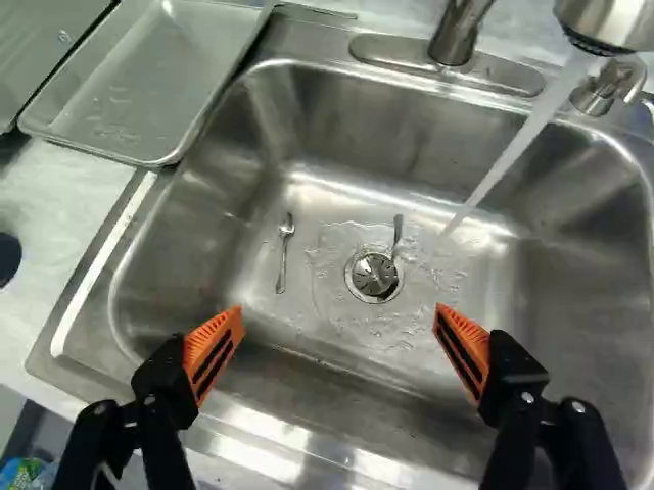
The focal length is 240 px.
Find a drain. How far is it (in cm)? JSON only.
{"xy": [373, 278], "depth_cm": 46.7}
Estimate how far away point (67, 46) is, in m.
0.298
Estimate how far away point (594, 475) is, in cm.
7.5
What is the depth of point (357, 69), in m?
0.325
